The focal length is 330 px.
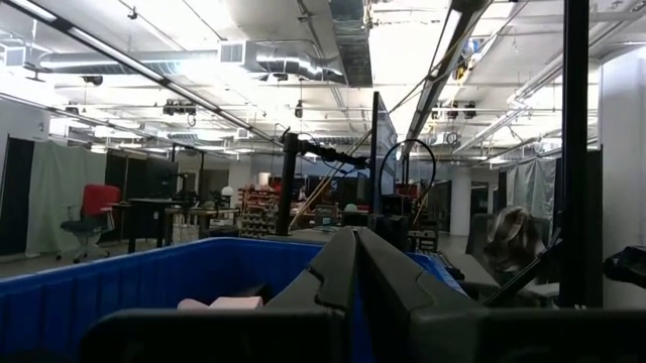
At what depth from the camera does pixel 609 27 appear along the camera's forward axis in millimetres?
3179

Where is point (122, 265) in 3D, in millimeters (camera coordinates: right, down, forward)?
(-253, 101, 403)

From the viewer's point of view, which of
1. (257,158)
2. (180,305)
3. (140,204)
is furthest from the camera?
(257,158)

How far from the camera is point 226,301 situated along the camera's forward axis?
51.5 centimetres

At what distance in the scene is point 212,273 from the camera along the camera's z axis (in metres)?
0.613

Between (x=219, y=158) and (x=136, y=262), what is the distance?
18.270 feet

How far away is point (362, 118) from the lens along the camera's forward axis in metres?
5.611

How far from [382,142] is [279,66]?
3.047 metres

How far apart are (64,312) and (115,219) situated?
5.047 meters

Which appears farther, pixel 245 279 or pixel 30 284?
pixel 245 279

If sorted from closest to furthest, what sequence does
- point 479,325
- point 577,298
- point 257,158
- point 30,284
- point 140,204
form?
point 479,325, point 30,284, point 577,298, point 140,204, point 257,158

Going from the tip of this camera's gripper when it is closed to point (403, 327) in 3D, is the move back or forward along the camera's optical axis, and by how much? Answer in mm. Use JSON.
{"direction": "back", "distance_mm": 48}

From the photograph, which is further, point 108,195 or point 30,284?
point 108,195

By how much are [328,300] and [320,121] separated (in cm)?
566.1

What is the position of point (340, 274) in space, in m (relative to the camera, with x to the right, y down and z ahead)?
(0.003, 0.020, 0.072)

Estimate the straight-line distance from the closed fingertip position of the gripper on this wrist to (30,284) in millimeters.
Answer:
348

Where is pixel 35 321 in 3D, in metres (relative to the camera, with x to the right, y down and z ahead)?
(-0.270, 0.127, 0.302)

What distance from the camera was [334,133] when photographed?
18.708 ft

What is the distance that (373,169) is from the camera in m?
1.227

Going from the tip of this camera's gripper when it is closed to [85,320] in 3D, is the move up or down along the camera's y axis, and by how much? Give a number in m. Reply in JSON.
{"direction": "down", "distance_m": 0.128}

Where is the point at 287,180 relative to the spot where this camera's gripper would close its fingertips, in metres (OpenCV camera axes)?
(-0.155, -0.032, 1.122)

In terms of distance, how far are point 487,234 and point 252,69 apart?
3167 mm

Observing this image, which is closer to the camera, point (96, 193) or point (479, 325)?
point (479, 325)

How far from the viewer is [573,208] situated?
657 mm

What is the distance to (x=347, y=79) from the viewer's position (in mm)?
4318

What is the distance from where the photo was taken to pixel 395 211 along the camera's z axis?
24.03 inches

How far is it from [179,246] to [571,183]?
2.470ft
